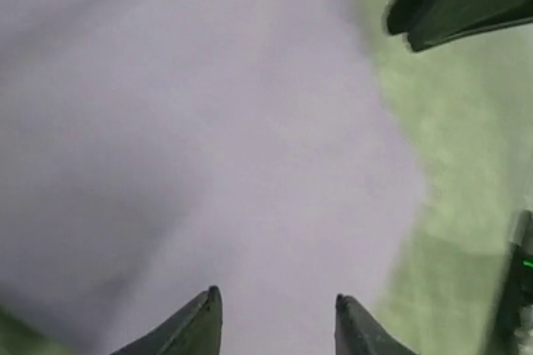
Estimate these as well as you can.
distance, fingertips to the lavender cloth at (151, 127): 91 mm.
